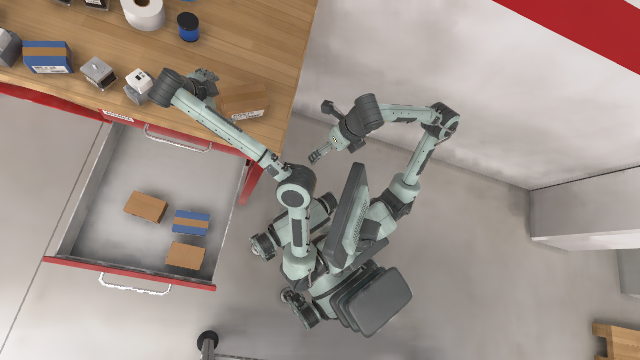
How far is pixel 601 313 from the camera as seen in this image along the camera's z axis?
2.74 metres

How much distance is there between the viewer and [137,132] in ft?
3.81

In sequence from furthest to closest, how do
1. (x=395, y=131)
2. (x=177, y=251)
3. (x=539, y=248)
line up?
1. (x=539, y=248)
2. (x=395, y=131)
3. (x=177, y=251)

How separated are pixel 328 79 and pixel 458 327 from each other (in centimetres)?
194.0

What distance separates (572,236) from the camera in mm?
2371

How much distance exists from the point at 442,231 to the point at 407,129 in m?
0.84

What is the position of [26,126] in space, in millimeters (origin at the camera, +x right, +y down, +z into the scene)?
(-1613, -294, 1746)

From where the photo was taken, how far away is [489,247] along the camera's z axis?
2.53m

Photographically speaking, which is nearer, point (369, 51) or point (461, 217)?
point (369, 51)

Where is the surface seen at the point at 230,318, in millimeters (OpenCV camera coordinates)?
(-516, 799, 1832)

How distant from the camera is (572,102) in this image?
164.8cm

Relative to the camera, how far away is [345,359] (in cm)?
197.7

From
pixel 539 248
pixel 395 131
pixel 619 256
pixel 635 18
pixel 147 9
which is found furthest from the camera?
pixel 619 256

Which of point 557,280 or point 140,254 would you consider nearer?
point 140,254

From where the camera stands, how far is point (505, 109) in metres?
1.80

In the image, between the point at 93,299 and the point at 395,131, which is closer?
the point at 93,299

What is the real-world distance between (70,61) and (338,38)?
107.9cm

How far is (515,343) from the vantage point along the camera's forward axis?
2.39 meters

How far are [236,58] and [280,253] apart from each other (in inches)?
51.28

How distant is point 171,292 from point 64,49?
1.36 metres

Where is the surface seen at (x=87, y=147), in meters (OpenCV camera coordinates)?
(-1.328, -0.186, 1.814)

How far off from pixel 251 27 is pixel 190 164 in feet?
1.76

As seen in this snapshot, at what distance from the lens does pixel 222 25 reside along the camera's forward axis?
41.09 inches
